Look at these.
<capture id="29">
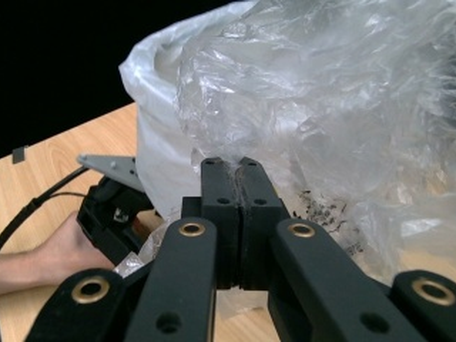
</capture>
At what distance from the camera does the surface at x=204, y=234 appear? 0.071 m
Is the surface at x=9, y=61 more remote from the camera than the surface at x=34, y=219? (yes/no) yes
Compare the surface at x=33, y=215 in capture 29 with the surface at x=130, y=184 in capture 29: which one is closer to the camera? the surface at x=130, y=184 in capture 29
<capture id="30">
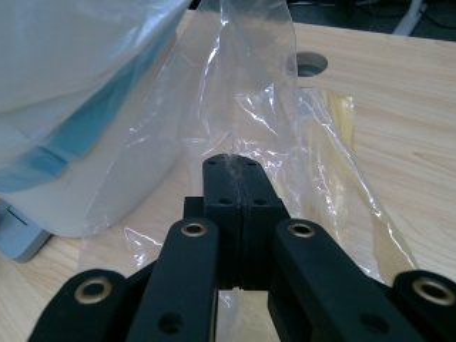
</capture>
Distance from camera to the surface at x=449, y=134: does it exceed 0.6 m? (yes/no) no
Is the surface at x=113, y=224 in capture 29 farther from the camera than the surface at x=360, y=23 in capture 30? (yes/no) no
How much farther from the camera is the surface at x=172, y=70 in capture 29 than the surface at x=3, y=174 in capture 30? 0.111 m
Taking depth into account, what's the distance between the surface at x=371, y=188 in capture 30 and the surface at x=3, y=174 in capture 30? 0.243 m
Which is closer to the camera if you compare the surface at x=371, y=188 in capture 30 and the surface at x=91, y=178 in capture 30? the surface at x=91, y=178 in capture 30
